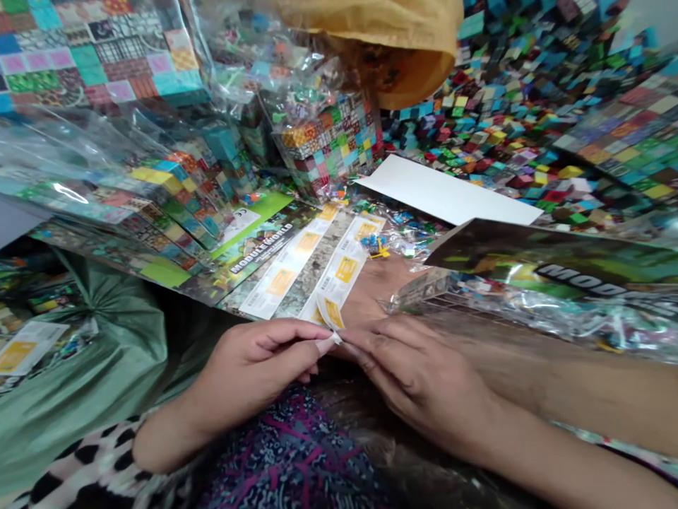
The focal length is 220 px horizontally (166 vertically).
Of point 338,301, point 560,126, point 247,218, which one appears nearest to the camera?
point 338,301

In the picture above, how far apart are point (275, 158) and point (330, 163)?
10.1 centimetres

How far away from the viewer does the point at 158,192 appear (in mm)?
199

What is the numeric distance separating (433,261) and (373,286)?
16.4 cm

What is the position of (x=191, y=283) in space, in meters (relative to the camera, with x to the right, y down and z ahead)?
(-0.201, 0.053, 0.288)

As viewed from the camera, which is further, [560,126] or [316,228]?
[560,126]

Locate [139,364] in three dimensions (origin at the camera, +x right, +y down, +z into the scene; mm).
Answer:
(-357, 261, 367)

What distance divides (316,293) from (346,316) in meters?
0.066

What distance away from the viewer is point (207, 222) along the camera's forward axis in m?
0.284

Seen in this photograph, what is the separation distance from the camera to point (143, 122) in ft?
0.642

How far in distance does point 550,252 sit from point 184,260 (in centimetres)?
32.9

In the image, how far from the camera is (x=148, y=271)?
0.974 ft

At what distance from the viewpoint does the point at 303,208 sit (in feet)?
1.252

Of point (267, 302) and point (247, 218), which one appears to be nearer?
point (267, 302)

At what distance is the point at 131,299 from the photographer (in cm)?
41.2

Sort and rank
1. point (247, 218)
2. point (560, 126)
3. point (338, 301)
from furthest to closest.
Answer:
point (560, 126)
point (247, 218)
point (338, 301)

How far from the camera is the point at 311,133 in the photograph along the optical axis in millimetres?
289

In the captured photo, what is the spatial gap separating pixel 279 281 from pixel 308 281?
0.132ft

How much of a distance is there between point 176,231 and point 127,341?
1.198 ft

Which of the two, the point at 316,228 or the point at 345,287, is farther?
the point at 316,228

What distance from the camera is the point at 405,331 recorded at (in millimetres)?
170

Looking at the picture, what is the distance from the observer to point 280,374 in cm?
14.3

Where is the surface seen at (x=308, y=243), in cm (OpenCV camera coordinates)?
(-4.9, -2.3, 34.7)
